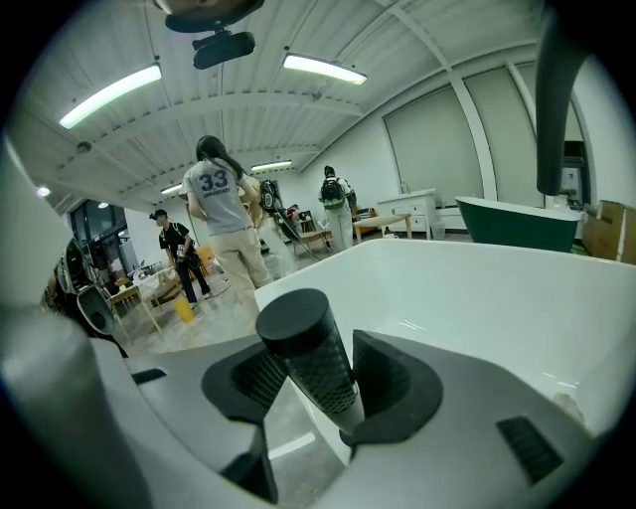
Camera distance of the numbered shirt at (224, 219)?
roughly 848 millimeters

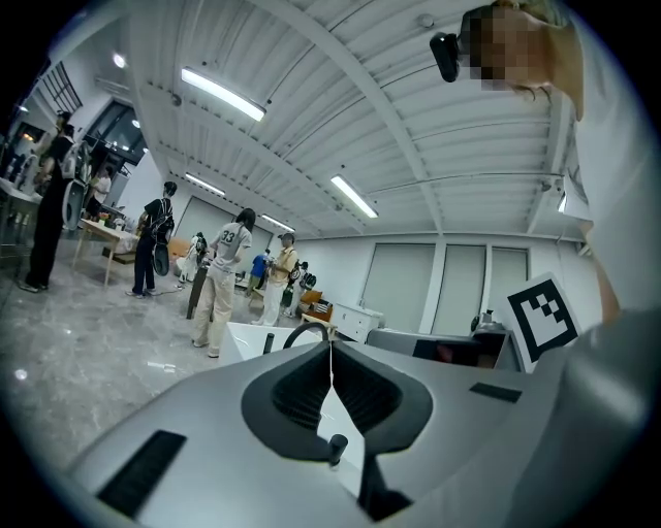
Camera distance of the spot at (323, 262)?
roughly 5241 millimeters

